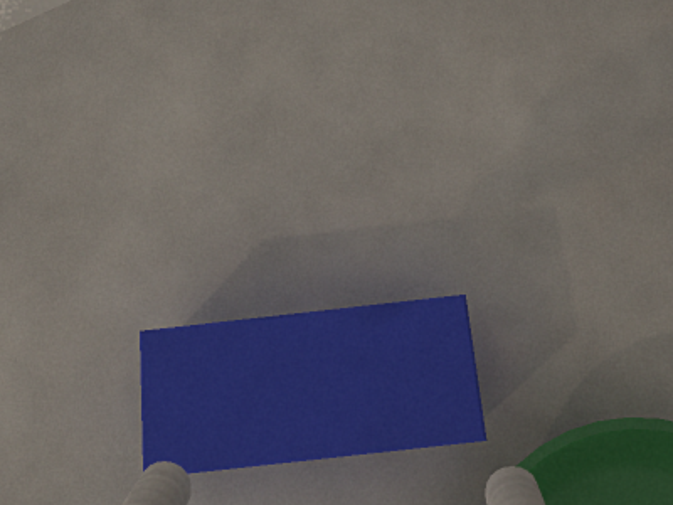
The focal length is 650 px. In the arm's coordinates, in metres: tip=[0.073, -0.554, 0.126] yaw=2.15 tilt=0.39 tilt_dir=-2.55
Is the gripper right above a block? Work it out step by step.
Block: at (310, 386)
Spot straight below the gripper: (355, 443)
Error right in the image ≈ -0.010 m
Error up in the image ≈ 0.019 m
Image right, in the arm's axes = (cos(yaw), sin(yaw)) = (cos(2.15), sin(2.15)) = (-0.547, 0.837)
Image up, in the arm's axes = (-sin(yaw), cos(yaw)) = (-0.837, -0.547)
Move = error right × image right + error up × image up = -0.010 × (-0.547, 0.837) + 0.019 × (-0.837, -0.547) = (-0.010, -0.019) m
New position = tip + move = (0.073, -0.554) + (-0.010, -0.019) = (0.063, -0.573) m
Distance to move = √((-0.010)² + (-0.019)²) = 0.021 m
Lined up (within 0.02 m)? 0.021 ≥ 0.02, so no
